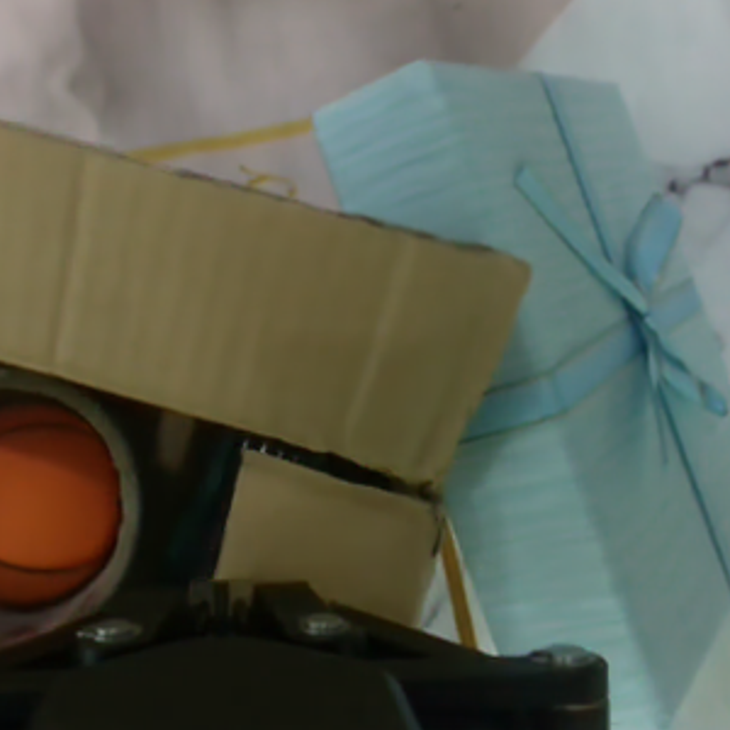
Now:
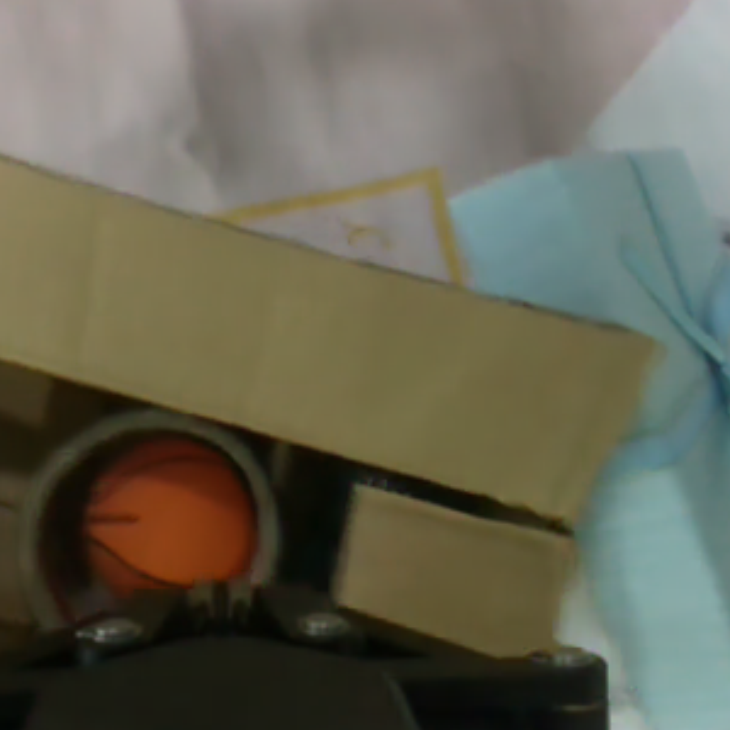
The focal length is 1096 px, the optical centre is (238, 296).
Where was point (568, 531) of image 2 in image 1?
[436, 497]
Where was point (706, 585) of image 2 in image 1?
[600, 562]
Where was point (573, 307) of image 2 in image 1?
[447, 235]
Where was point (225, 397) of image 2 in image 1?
[31, 339]
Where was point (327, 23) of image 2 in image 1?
out of view
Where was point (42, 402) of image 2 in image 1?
out of view
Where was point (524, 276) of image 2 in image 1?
[393, 200]
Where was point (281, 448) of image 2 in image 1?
[170, 420]
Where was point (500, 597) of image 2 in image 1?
[357, 576]
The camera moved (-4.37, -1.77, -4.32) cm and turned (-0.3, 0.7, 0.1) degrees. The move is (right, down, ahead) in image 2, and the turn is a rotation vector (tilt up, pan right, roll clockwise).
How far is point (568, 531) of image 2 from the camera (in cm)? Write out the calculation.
Same point in image 1: (436, 497)
Lens distortion: small
With the camera's turn undone = (436, 497) rotated by (0.3, -0.7, -0.1) degrees = (422, 490)
Disparity in x = 422 - 568 = -146 px
Pixels from centre = 422 - 238 = 184 px
Depth = (focal length * move right - pixels from centre * move ahead) / disparity = (1096 * (-4.37) - 184 * (-4.32)) / (-146) = (-4789.52 - (-794.88)) / (-146) = -3994.64 / (-146) = 27.4 cm
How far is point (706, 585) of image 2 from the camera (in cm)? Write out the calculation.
Same point in image 1: (600, 562)
Lens distortion: small
With the camera's turn undone = (600, 562) rotated by (0.3, -0.7, -0.1) degrees = (585, 554)
Disparity in x = 585 - 706 = -121 px
Pixels from centre = 585 - 238 = 347 px
Depth = (focal length * move right - pixels from centre * move ahead) / disparity = (1096 * (-4.37) - 347 * (-4.32)) / (-121) = (-4789.52 - (-1499.04)) / (-121) = -3290.48 / (-121) = 27.2 cm
